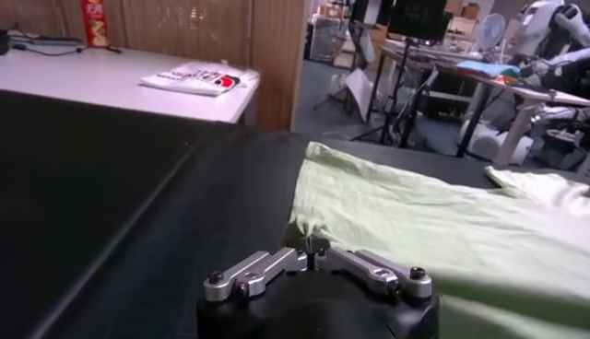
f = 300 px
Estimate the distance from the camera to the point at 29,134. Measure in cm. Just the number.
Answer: 45.1
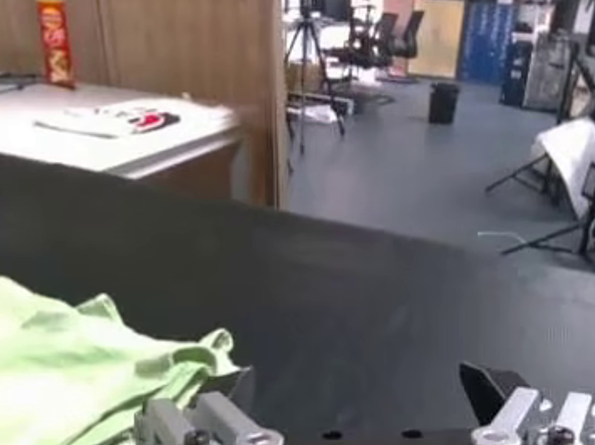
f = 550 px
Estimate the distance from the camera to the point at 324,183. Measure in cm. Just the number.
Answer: 334.3
